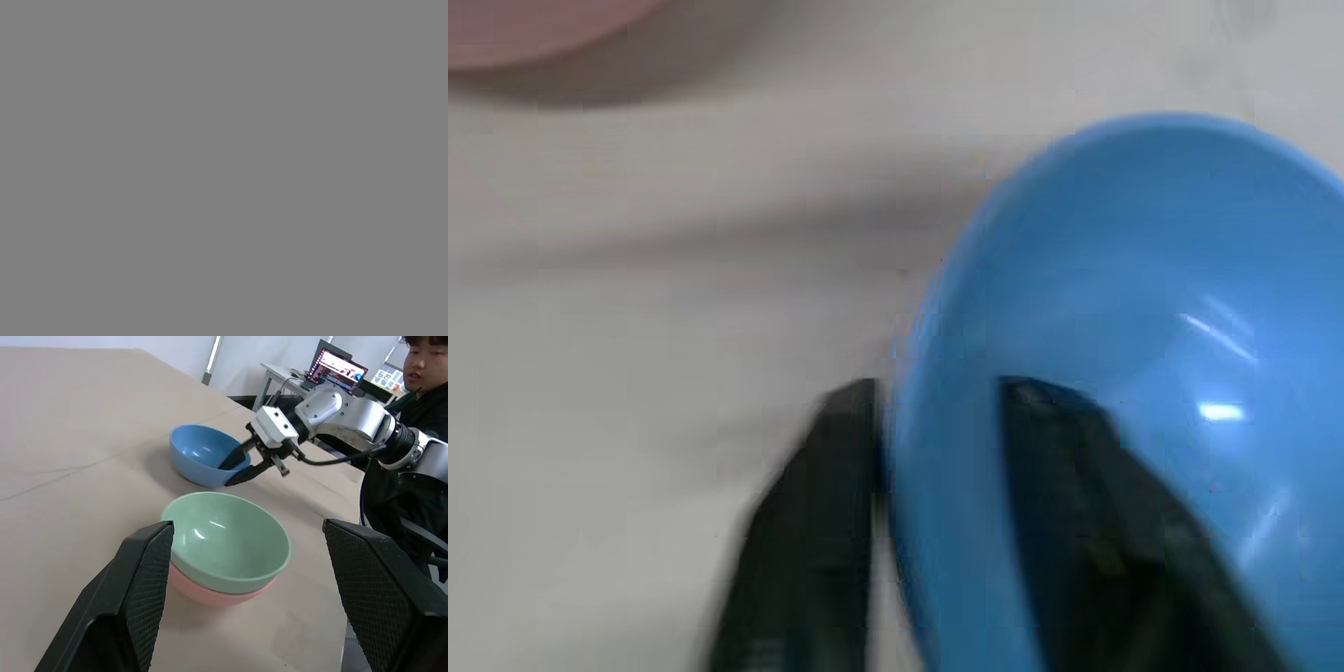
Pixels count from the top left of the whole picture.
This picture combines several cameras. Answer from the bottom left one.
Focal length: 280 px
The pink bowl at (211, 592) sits 23.3 centimeters from the camera.
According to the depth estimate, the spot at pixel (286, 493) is 51.5 centimeters from the camera.
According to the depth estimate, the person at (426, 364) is 85.0 centimeters from the camera.
